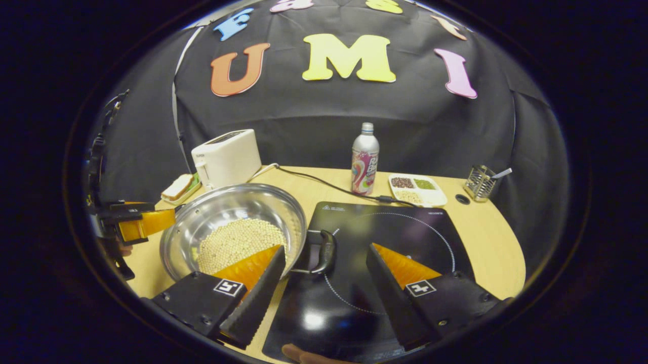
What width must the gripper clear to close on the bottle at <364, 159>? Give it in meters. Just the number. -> 0.064
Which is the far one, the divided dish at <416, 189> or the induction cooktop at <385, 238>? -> divided dish
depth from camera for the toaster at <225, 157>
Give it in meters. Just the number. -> 0.376
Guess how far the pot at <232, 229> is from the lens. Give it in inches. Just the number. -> 11.5
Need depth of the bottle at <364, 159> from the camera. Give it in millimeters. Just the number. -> 368
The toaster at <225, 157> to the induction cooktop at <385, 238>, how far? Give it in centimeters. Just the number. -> 43.6
